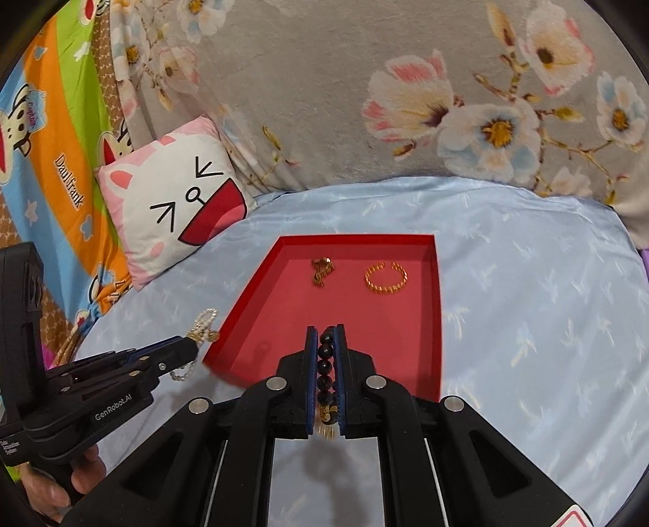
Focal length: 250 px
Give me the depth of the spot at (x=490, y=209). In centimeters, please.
The depth of the spot at (x=490, y=209) is 36.9 cm.
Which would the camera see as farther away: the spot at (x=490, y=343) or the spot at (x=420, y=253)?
As for the spot at (x=490, y=343) and the spot at (x=420, y=253), the farther away is the spot at (x=420, y=253).
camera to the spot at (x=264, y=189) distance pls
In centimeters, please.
The distance from the camera to the spot at (x=264, y=189) comes out to 65.0 cm.
